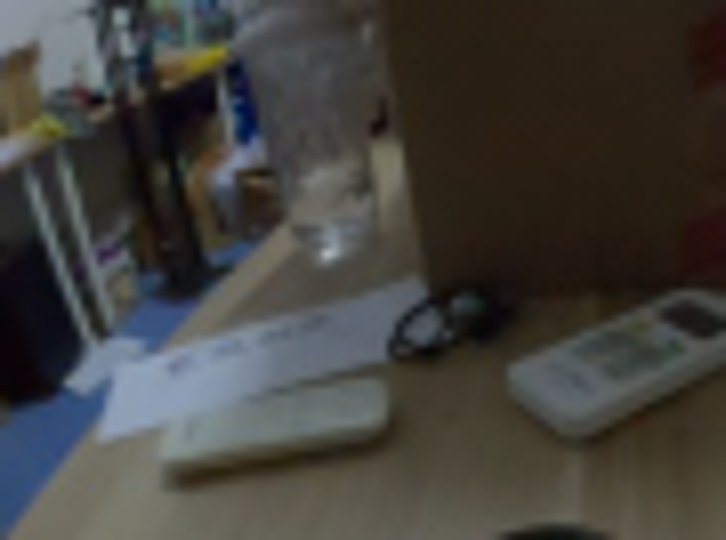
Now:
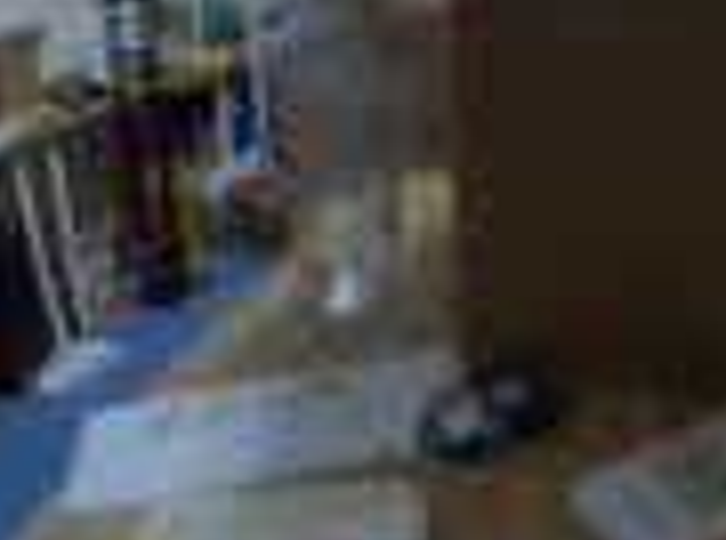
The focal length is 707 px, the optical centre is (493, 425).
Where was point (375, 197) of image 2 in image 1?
[349, 162]
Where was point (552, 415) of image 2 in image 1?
[501, 319]
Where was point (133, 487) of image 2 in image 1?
[153, 414]
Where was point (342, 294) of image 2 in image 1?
[330, 248]
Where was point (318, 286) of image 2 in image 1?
[309, 243]
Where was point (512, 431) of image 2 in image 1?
[466, 334]
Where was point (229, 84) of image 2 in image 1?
[227, 78]
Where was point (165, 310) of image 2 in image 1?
[184, 300]
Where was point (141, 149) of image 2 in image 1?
[147, 150]
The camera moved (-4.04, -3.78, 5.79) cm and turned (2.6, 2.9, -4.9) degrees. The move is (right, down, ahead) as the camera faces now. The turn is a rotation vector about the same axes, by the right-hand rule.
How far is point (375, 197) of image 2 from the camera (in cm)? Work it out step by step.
Match in image 1: (349, 162)
Lens distortion: too large to triangulate
Estimated depth ≈ 44.0 cm
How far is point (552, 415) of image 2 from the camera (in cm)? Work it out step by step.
Match in image 1: (501, 319)
Lens distortion: small
With the camera's turn undone = (501, 319) rotated by (-2.6, -2.9, 4.9) degrees = (473, 351)
Disparity in x = 473 − 552 = -79 px
Pixels from centre = 473 − 493 = -20 px
Depth = (focal length × move right − pixels from centre × move ahead) ÷ disparity = (707 × (-4.04) − (-20) × 5.79) ÷ (-79) = (-2856.28 − (-115.8)) ÷ (-79) = -2740.48 ÷ (-79) = 34.7 cm
